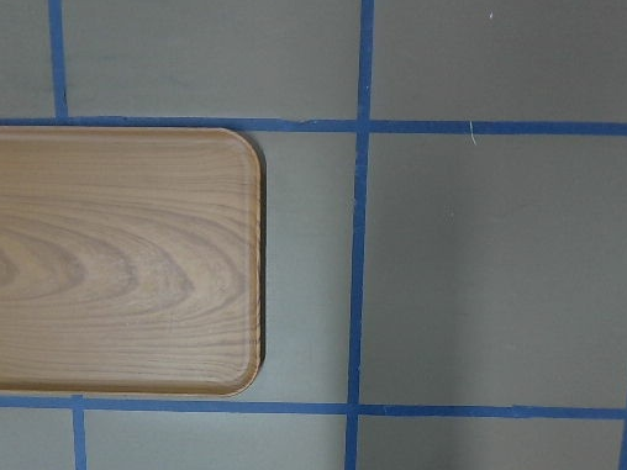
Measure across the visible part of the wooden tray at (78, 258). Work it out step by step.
Real size ≈ 22.3 cm
Opposite edges: (80, 390), (82, 128)
Size in the image = √((82 - 80)² + (390 - 128)²) = 262 px
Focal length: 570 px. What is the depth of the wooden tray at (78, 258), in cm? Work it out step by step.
Depth = focal length × real size / size in the image = 570 × 22.3 / 262 = 48.5 cm
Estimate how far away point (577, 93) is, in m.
0.449
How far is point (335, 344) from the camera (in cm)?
49.0
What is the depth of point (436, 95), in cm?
45.2
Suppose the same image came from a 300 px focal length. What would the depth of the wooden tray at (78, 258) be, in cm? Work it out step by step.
Depth = focal length × real size / size in the image = 300 × 22.3 / 262 = 25.5 cm
